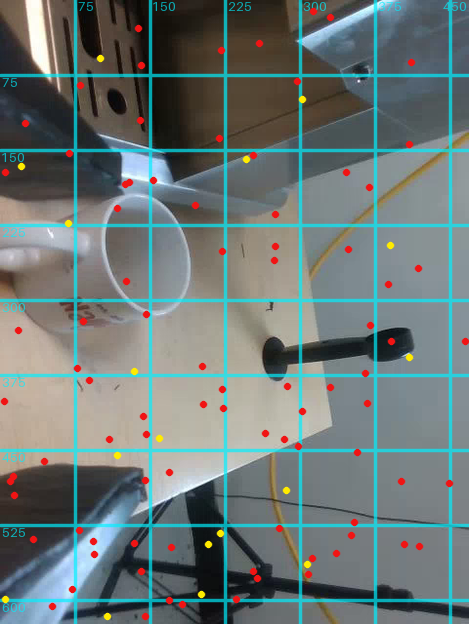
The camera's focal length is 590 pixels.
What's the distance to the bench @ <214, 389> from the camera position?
58.0 centimeters.

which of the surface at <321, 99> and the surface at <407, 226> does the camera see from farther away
The surface at <407, 226>.

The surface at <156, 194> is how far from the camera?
50.0 centimeters.

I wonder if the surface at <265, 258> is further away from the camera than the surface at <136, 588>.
No.

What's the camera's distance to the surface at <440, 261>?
109.8 centimeters.

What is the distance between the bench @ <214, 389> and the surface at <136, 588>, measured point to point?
108.1 centimeters.

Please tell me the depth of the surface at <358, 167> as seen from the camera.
119.1 centimeters.

